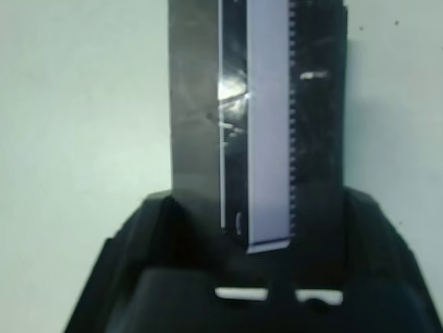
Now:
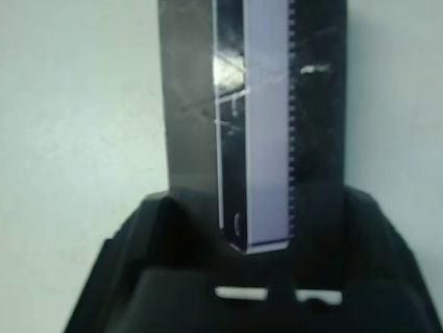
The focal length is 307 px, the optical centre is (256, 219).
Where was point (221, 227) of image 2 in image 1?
moved
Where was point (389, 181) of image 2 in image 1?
[387, 158]
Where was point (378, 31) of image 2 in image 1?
[387, 55]
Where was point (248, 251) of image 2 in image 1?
moved
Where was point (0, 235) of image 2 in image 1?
[104, 170]
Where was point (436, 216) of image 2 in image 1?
[420, 187]
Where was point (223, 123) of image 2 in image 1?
moved
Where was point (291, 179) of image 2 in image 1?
moved
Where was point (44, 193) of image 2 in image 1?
[140, 144]
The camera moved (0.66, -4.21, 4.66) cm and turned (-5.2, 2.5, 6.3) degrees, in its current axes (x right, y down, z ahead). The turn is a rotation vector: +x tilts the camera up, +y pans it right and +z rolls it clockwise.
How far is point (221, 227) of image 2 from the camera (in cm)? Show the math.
In image 1: it moved, so can't triangulate
Depth ≈ 9.4 cm
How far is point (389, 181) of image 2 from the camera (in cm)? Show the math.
In image 1: (387, 158)
Lens distortion: small
Without the rotation = (387, 158) rotated by (5.2, -2.5, -6.3) degrees = (365, 116)
Shift in y = 116 - 181 = -65 px
Pixels from centre = 116 - 219 = -103 px
Depth = (focal length * move down - pixels from centre * move ahead) / shift = (307 * (-4.21) - (-103) * 4.66) / (-65) = (-1292.47 - (-479.98)) / (-65) = -812.49 / (-65) = 12.5 cm
